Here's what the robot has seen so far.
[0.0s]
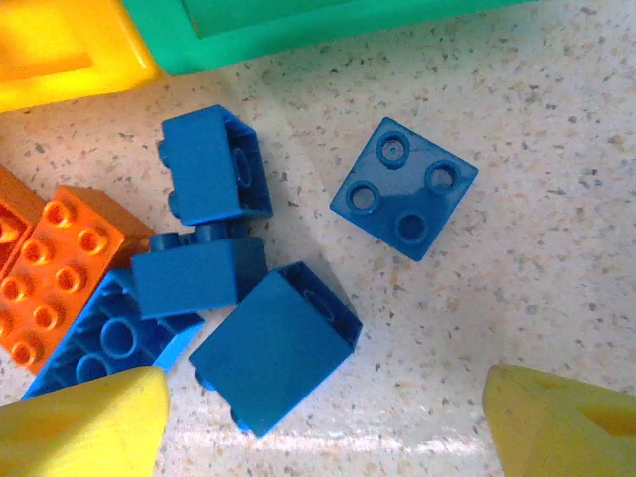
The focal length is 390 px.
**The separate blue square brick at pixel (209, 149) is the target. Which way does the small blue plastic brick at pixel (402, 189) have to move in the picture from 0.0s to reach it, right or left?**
Left.

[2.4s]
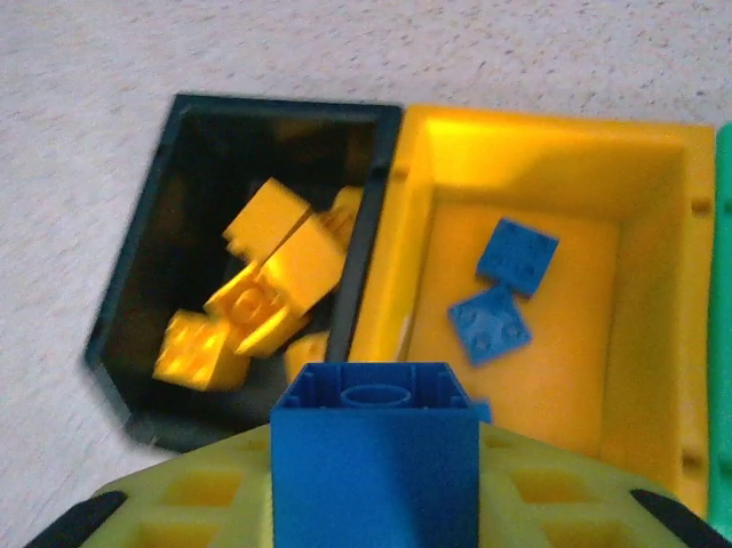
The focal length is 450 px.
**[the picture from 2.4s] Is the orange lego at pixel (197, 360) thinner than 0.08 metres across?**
Yes.

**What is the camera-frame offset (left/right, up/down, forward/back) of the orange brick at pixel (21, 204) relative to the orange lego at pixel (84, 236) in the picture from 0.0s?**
0.033 metres to the left / 0.012 metres up / 0.015 metres forward.

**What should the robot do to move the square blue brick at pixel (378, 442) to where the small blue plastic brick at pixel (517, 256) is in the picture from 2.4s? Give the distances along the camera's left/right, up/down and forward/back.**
0.074 metres to the right / 0.034 metres up / 0.161 metres forward.

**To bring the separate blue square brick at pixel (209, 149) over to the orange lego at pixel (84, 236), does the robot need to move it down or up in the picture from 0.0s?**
Down.

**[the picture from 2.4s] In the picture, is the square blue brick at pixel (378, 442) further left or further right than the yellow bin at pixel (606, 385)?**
Left.

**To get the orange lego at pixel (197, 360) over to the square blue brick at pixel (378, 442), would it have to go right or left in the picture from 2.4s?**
Right.

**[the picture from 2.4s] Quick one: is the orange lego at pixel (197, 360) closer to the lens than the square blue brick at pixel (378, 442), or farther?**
Farther.

